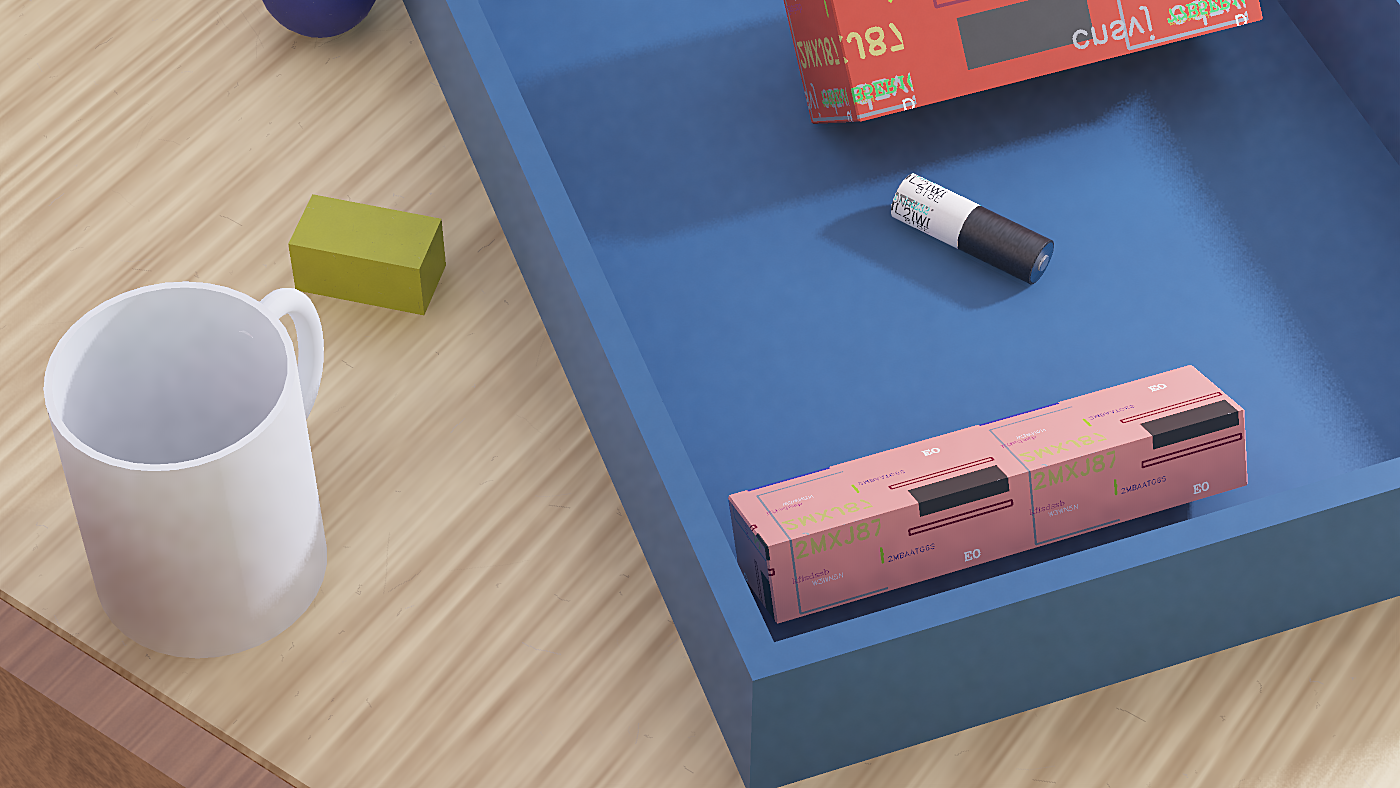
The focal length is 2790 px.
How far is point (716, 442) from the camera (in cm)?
113.8
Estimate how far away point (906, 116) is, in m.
1.26
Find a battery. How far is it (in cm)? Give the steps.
Location: (972, 228)
Edge pixels: (896, 191), (1047, 265)
Span in the image = sqrt((1047 - 896)^2 + (265 - 191)^2) = 168 px
Real span ≈ 7.3 cm
Distance from the camera = focal length * real span / span in the image = 2790 * 7.3 / 168 = 121.2 cm
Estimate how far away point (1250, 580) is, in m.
1.04
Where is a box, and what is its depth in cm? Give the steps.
Location: (987, 492)
Edge pixels: (973, 426), (1010, 554)
Span in the image = sqrt((1010 - 973)^2 + (554 - 426)^2) = 133 px
Real span ≈ 5.4 cm
Distance from the camera = focal length * real span / span in the image = 2790 * 5.4 / 133 = 113.3 cm
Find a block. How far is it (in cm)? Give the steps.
Location: (367, 254)
Edge pixels: (290, 239), (443, 269)
Span in the image = sqrt((443 - 290)^2 + (269 - 239)^2) = 156 px
Real span ≈ 6.6 cm
Distance from the camera = focal length * real span / span in the image = 2790 * 6.6 / 156 = 118.0 cm
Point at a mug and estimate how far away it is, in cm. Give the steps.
Location: (212, 516)
Edge pixels: (182, 282), (188, 657)
Span in the image = sqrt((188 - 182)^2 + (657 - 282)^2) = 375 px
Real span ≈ 14.5 cm
Distance from the camera = focal length * real span / span in the image = 2790 * 14.5 / 375 = 107.9 cm
